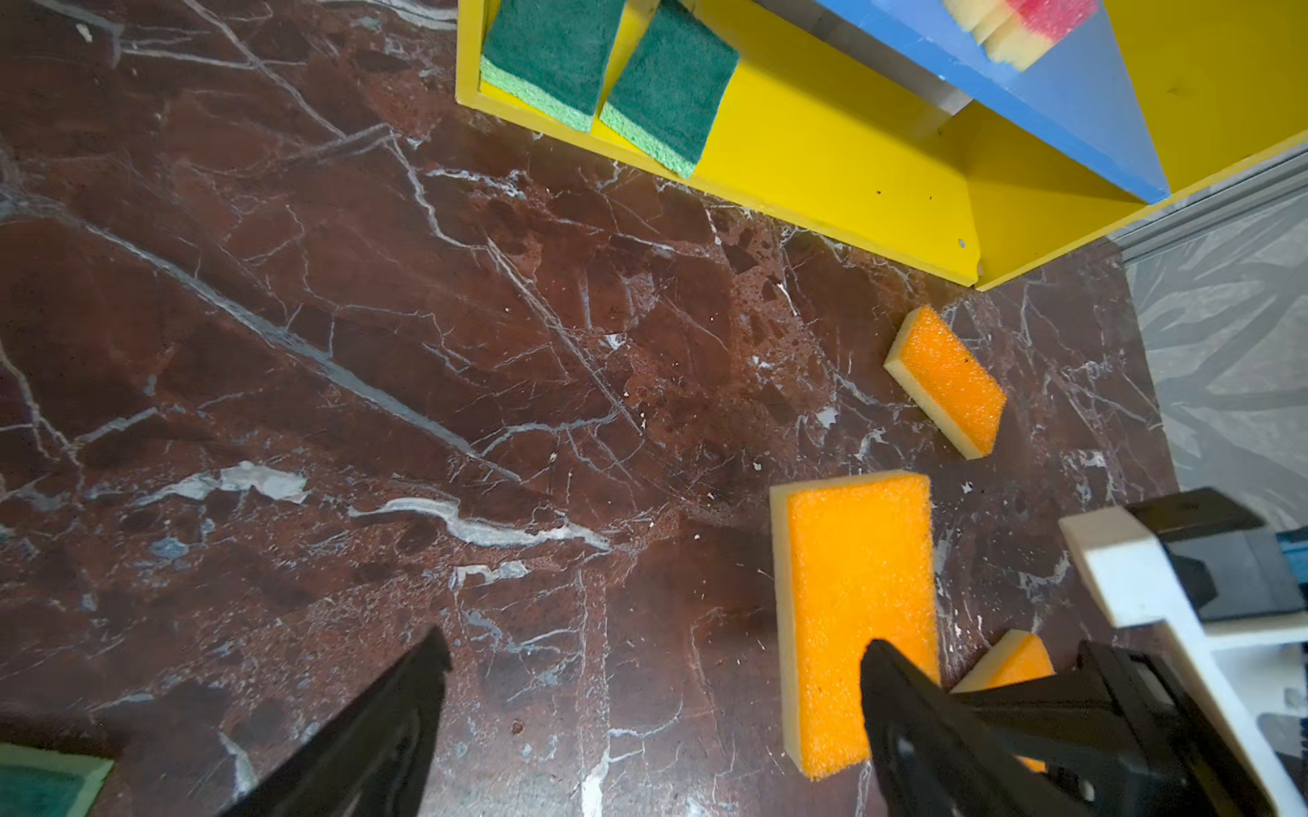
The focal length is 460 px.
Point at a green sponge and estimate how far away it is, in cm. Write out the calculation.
Location: (665, 97)
Endpoints: (630, 60), (717, 110)
Span in pixels = √((717 − 630)² + (110 − 60)²) = 100 px
True span ≈ 6.8 cm
Depth = focal length × true span / span in pixels = 460 × 6.8 / 100 = 31.3 cm
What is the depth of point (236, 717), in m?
0.181
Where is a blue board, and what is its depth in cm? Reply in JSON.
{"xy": [1073, 103], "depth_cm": 31.1}
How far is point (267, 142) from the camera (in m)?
0.235
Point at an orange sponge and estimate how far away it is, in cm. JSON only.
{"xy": [851, 529], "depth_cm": 20.1}
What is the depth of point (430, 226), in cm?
26.0
